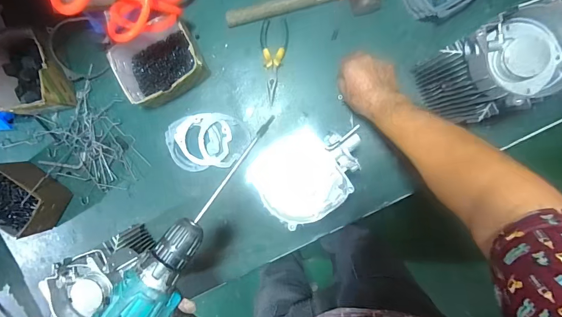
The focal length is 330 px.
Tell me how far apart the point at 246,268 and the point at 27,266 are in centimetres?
49.9

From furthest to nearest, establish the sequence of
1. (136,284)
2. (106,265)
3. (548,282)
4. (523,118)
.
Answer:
(523,118), (106,265), (136,284), (548,282)

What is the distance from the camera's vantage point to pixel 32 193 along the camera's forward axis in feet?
1.89

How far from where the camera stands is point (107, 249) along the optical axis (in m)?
0.55

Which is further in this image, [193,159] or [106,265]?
[193,159]

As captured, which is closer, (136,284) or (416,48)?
(136,284)

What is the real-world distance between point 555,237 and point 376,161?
394 millimetres

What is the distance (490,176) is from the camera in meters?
0.35

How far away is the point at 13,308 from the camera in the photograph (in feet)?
2.28

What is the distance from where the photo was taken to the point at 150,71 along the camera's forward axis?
2.051 ft

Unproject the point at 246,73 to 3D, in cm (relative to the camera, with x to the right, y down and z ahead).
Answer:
(-7.1, -16.6, 65.4)

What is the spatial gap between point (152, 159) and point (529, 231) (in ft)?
1.97

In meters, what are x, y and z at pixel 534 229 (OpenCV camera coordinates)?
(0.202, 0.058, 0.295)

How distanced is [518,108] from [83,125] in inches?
29.01

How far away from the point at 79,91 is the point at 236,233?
1.457 feet

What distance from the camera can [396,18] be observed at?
64.8 cm

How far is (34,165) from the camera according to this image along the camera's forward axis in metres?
0.67

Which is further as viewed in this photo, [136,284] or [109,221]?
[109,221]

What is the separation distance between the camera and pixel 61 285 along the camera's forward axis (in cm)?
50.2

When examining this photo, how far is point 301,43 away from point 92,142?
47.1cm

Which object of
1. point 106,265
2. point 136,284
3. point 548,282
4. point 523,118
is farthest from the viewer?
point 523,118

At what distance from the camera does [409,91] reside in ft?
2.17

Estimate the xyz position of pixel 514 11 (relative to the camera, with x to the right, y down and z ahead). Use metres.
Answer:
(0.280, -0.178, 0.447)
